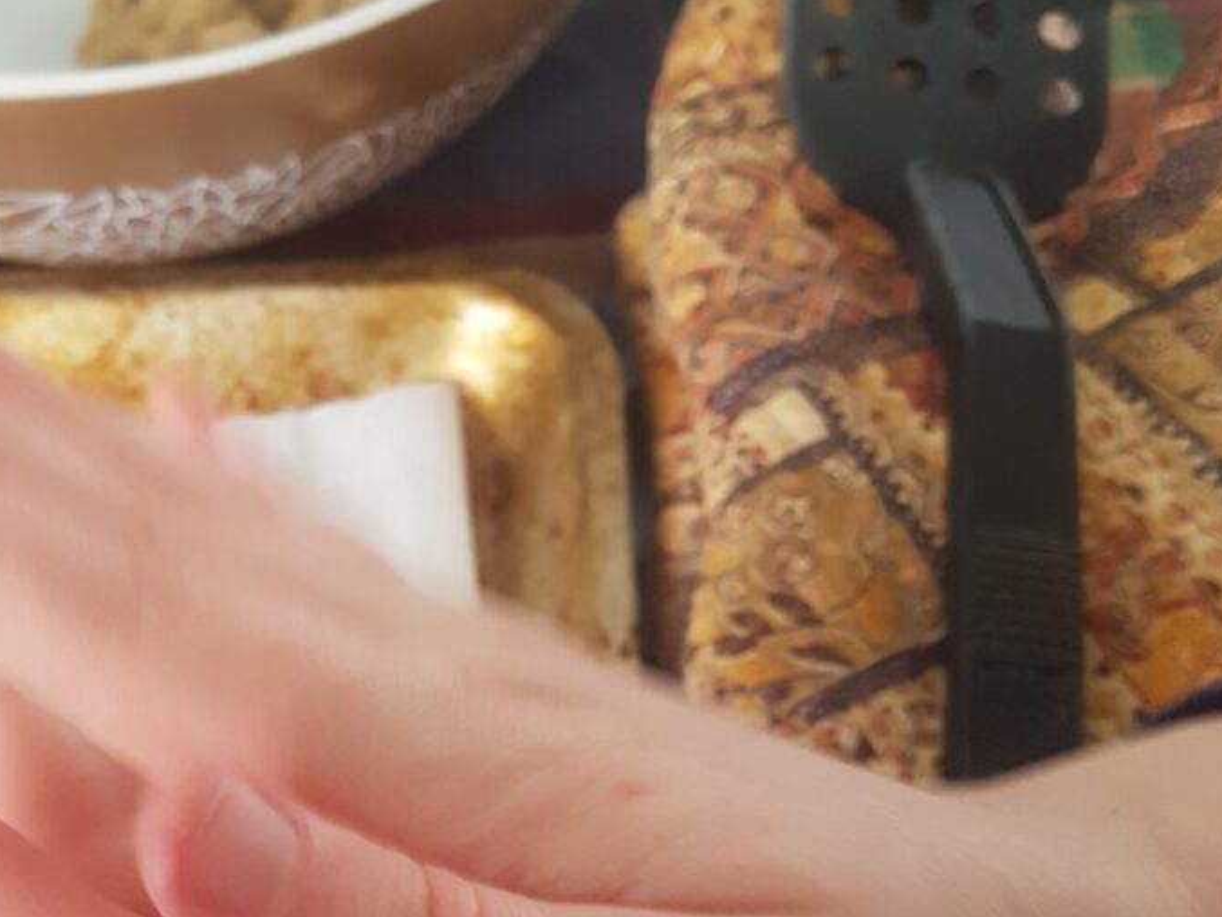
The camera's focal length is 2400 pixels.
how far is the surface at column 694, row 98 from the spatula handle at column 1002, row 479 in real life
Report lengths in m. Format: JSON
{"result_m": 0.116}
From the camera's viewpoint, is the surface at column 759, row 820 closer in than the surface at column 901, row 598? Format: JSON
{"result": true}
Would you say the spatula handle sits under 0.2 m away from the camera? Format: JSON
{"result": false}
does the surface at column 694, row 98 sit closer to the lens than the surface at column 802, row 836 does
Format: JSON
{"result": false}
